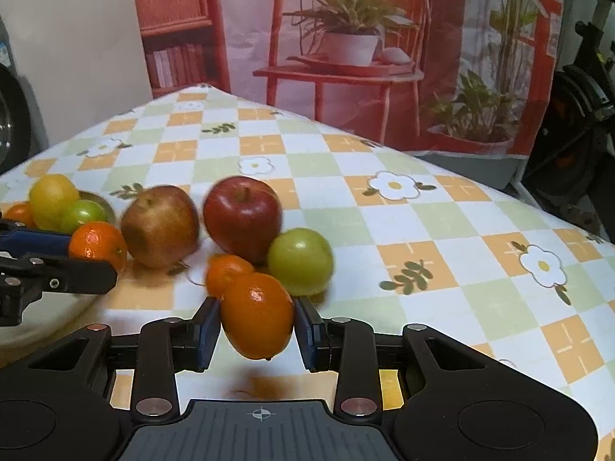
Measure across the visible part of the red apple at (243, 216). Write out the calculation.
True span ~ 6.1 cm
Edges: (204, 201), (280, 231)
Span in the image = sqrt((280 - 204)**2 + (231 - 201)**2) = 82 px
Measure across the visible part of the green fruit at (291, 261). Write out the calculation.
True span ~ 4.4 cm
Edges: (267, 261), (333, 261)
Span in the image = 333 - 267 = 66 px
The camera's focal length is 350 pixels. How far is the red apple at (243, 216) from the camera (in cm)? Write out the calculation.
Depth = focal length * true span / span in the image = 350 * 6.1 / 82 = 26.0 cm
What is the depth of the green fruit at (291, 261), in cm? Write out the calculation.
Depth = focal length * true span / span in the image = 350 * 4.4 / 66 = 23.3 cm
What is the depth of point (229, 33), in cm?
75.7
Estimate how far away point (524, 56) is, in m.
0.72
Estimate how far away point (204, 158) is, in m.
0.42
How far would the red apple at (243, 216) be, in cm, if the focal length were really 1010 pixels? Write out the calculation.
Depth = focal length * true span / span in the image = 1010 * 6.1 / 82 = 75.1 cm
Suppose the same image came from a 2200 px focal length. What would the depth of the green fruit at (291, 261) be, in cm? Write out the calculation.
Depth = focal length * true span / span in the image = 2200 * 4.4 / 66 = 146.7 cm
